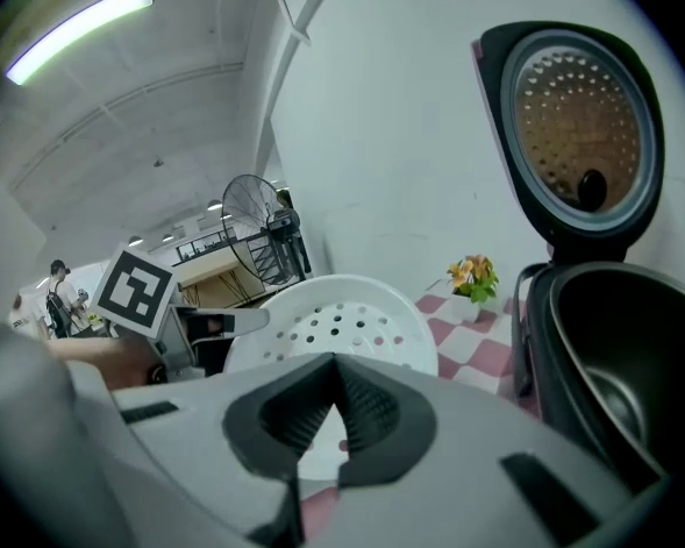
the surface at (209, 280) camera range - 211.6 cm
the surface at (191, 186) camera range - 342.7 cm
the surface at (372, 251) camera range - 83.9 cm
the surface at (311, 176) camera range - 108.7 cm
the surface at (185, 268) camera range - 195.3 cm
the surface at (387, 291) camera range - 21.2 cm
